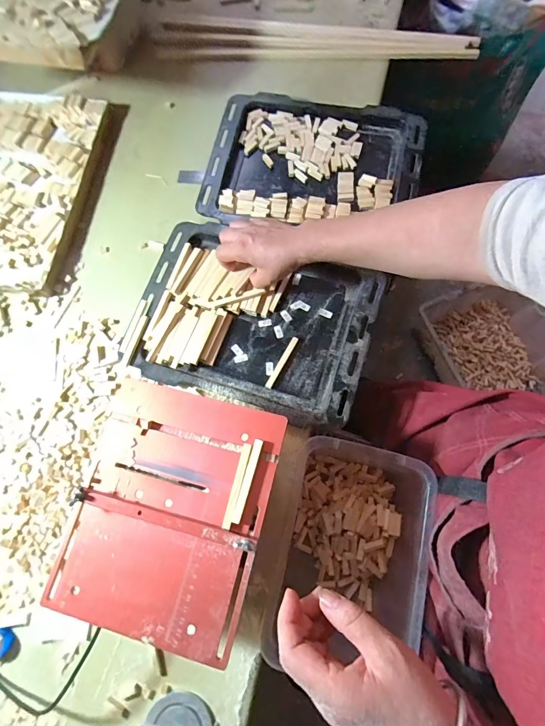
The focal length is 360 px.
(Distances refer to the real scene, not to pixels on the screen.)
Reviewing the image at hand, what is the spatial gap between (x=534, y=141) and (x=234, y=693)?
2044 mm

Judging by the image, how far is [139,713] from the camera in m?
0.420

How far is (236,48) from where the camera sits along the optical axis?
2.330 ft

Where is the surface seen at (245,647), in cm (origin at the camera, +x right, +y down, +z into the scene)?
(-3.3, 34.3, 43.0)

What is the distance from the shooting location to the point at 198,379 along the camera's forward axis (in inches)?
20.35

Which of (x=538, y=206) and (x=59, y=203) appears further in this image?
(x=59, y=203)

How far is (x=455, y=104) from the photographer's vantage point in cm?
109.0

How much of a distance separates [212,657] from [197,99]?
0.859 m

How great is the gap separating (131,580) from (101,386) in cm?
28.2

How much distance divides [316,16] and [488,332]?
952 mm

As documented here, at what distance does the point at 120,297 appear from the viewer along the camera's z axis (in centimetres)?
58.4

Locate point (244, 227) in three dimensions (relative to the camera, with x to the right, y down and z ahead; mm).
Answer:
(-38, -189, 501)

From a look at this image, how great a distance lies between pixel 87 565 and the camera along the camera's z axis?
0.359m

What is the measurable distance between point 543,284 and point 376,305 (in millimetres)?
250

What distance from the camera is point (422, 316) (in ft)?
3.838

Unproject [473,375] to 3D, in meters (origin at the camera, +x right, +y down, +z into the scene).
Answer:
(0.637, 0.039, 1.135)

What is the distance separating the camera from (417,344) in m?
1.175

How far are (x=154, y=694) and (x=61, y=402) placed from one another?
0.394 m

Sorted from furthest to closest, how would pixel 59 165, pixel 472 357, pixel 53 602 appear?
pixel 472 357
pixel 59 165
pixel 53 602

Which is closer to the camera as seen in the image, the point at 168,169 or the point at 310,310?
the point at 310,310

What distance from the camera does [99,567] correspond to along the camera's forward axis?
1.174 feet

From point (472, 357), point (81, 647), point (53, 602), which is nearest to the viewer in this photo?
point (53, 602)

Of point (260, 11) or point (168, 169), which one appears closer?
point (168, 169)
